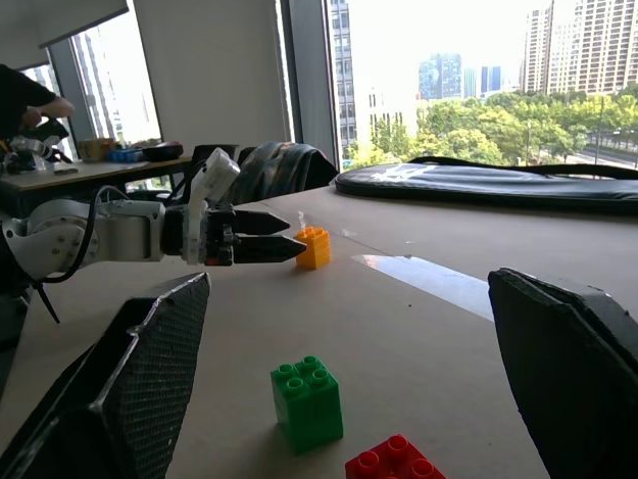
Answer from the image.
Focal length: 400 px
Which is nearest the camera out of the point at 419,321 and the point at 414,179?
The point at 419,321.
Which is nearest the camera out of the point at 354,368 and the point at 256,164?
The point at 354,368.
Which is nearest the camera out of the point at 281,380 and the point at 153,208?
The point at 281,380.
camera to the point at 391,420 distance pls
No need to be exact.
About 24 cm.
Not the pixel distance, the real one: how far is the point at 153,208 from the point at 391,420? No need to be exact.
About 28 cm.
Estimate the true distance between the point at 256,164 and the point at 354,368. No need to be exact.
About 75 cm.
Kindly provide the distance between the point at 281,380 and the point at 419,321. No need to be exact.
About 16 cm.
